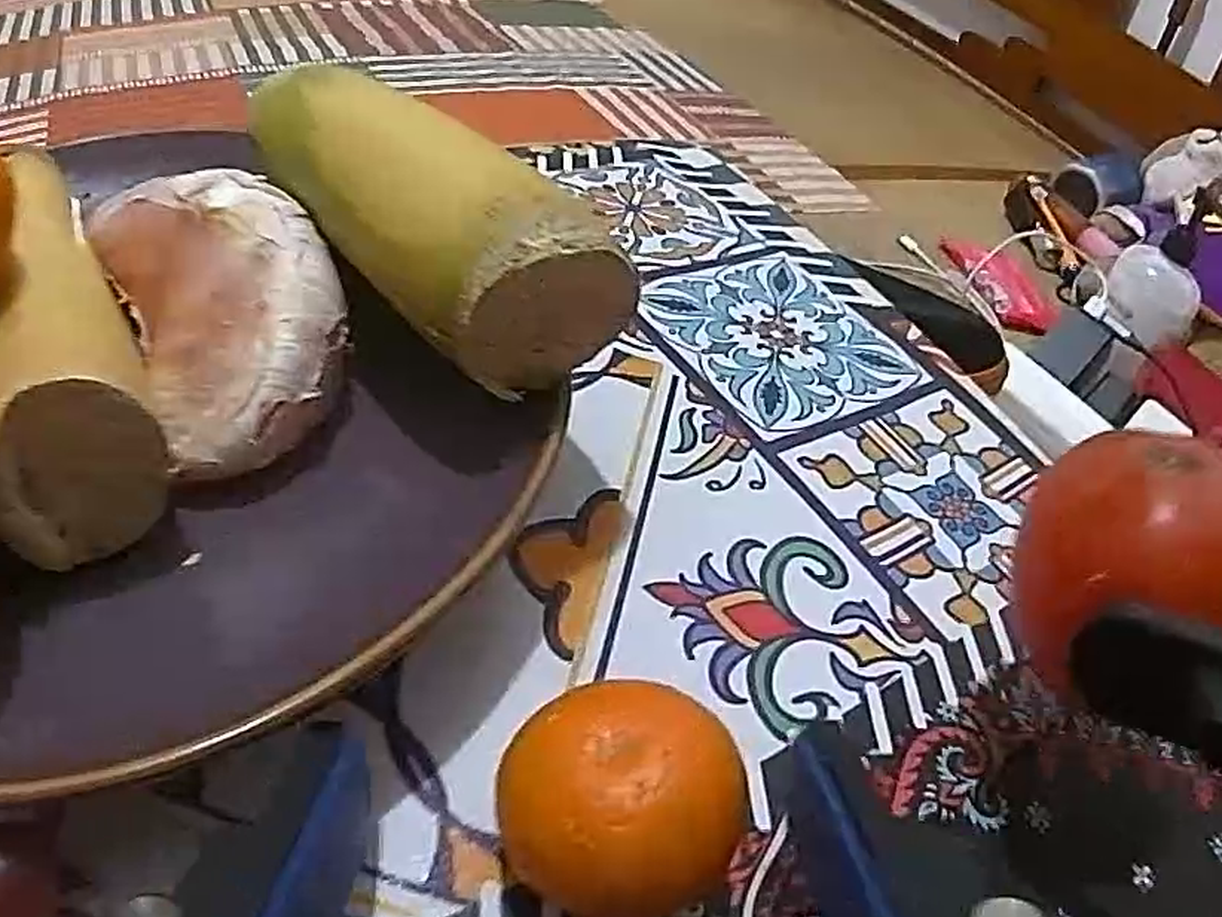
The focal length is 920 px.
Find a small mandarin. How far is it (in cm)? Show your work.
Position in the image: (622, 797)
Endpoints: (495, 803), (749, 803)
Size in pixels = 749 - 495 = 254 px
Physical size: about 3.3 cm
Depth = focal length * physical size / size in pixels = 920 * 3.3 / 254 = 12.0 cm
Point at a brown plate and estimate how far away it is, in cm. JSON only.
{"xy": [284, 653], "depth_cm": 12.4}
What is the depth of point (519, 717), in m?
0.146
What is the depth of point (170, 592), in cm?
13.8
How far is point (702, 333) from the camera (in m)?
0.234
